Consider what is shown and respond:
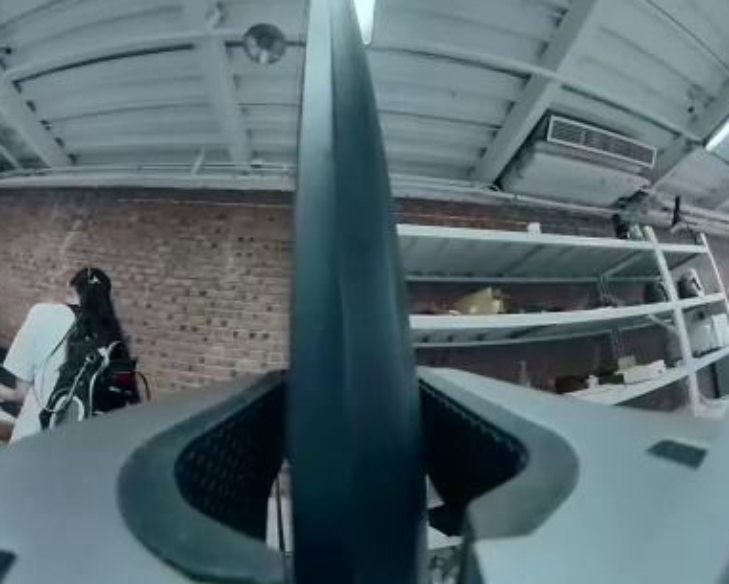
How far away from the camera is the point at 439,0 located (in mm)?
1010

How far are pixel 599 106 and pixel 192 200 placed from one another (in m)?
3.246

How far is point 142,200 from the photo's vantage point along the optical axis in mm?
1838

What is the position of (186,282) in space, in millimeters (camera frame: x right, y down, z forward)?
(-1178, -28, 1729)

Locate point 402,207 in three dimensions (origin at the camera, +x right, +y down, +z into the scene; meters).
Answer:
(0.296, -0.629, 2.105)

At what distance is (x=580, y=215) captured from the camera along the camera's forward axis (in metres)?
2.360

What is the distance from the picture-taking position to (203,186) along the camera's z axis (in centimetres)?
192.2

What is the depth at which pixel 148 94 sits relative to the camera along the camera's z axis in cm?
142.3

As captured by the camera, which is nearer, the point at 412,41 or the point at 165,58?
the point at 412,41

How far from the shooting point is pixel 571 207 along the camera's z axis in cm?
219.4

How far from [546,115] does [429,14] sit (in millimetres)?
1047

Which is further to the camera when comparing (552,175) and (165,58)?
(552,175)

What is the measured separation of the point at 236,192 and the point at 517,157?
2199mm

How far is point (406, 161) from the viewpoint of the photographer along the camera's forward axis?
224.5 cm

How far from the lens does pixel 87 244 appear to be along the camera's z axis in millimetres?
1672

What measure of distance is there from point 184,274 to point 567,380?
2.468m

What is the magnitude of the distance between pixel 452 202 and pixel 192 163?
2.132 meters

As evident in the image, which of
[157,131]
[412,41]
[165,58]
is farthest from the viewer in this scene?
[157,131]

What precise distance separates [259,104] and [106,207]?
1.548 meters

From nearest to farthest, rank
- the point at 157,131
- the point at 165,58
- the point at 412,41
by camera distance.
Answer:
1. the point at 412,41
2. the point at 165,58
3. the point at 157,131

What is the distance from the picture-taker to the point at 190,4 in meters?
0.800

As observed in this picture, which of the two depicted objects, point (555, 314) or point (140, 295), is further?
point (140, 295)

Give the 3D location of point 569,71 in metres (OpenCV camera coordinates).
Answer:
(1.268, -1.238, 1.213)
